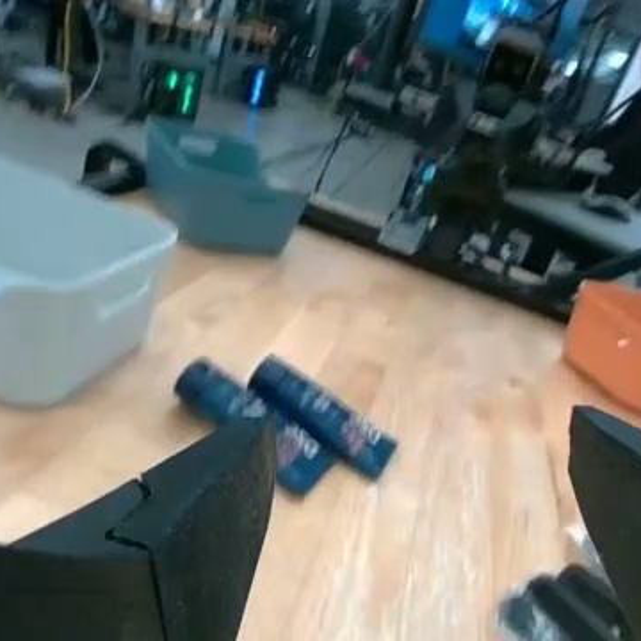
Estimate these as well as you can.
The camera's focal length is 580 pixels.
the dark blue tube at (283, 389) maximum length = 102 mm
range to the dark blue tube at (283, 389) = 366 mm
